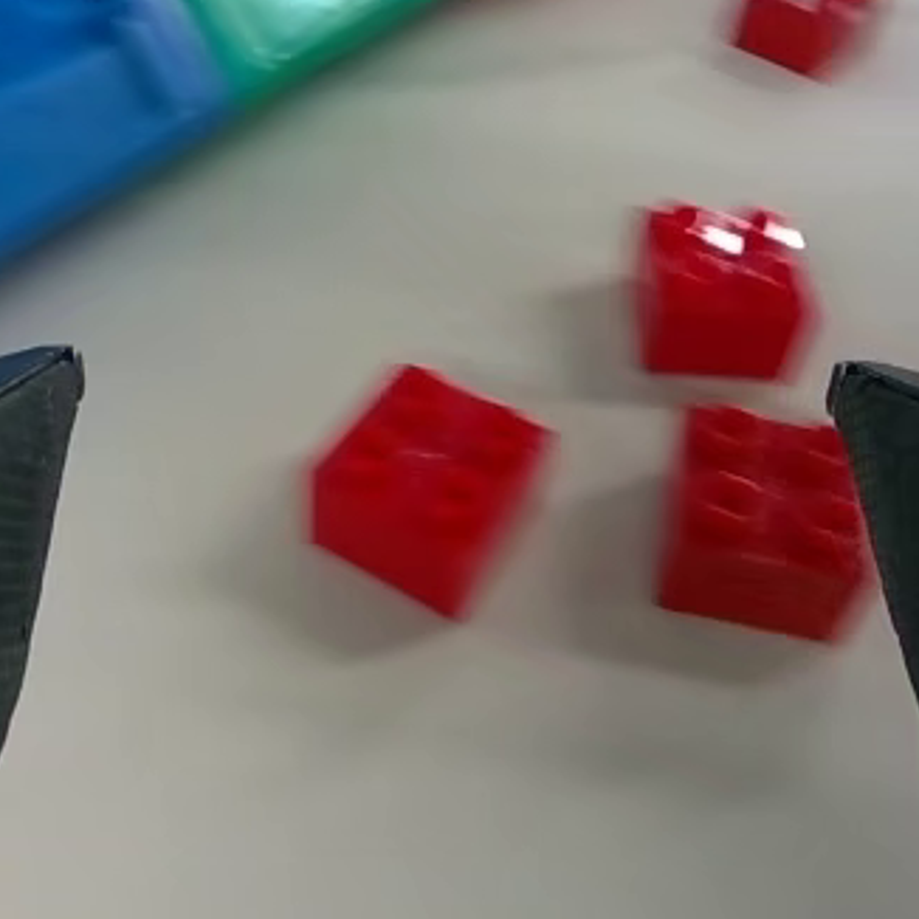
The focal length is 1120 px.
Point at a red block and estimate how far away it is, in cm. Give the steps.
Position in the image: (421, 489)
Opposite edges: (372, 574), (468, 392)
Apparent span = sqrt((468 - 372)^2 + (574 - 392)^2) = 206 px
Actual span: about 3.5 cm
Distance from the camera = focal length * actual span / apparent span = 1120 * 3.5 / 206 = 19.0 cm
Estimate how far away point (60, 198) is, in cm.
21.9
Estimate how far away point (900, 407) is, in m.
0.093
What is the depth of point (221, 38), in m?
0.245
